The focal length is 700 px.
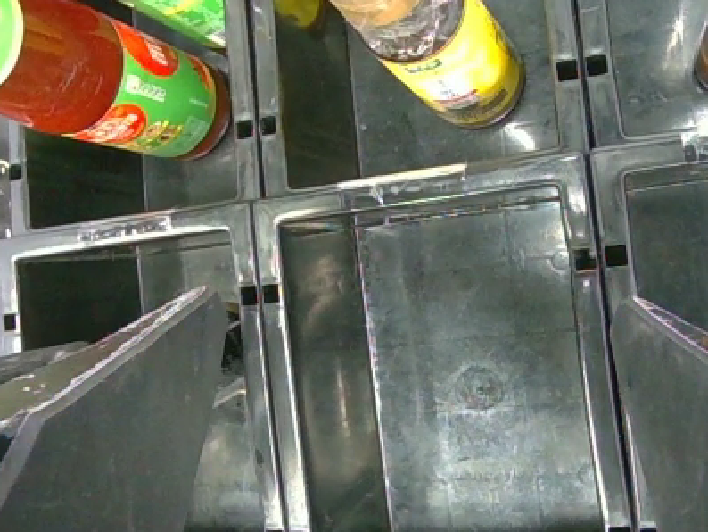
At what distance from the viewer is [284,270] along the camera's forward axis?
0.844 ft

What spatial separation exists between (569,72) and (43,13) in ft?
0.605

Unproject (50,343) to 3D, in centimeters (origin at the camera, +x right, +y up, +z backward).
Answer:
(-13.0, -3.3, -31.5)

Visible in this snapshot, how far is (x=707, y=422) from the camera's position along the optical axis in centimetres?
9.6

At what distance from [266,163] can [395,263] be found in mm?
85

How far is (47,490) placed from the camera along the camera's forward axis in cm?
8.9

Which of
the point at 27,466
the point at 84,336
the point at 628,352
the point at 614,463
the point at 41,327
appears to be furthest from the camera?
the point at 84,336

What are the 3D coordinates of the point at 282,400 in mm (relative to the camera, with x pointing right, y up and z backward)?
(-25, -48, -259)

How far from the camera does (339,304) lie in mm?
300

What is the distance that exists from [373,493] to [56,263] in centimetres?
17.2

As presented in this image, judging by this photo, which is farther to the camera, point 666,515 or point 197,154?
point 197,154

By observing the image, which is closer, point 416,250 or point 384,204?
point 384,204

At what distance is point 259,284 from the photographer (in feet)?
0.853

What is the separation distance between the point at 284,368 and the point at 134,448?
0.479 ft

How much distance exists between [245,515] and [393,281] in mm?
138

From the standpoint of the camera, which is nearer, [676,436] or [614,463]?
[676,436]

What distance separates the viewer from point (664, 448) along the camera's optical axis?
0.114 metres

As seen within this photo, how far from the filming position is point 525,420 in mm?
302

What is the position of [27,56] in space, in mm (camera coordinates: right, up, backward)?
(-111, 72, -245)

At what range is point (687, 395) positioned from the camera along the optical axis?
0.337ft

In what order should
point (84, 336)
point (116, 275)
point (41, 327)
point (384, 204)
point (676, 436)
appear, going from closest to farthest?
point (676, 436), point (384, 204), point (41, 327), point (84, 336), point (116, 275)

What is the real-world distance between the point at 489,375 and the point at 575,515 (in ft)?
0.224

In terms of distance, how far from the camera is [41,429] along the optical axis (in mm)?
87
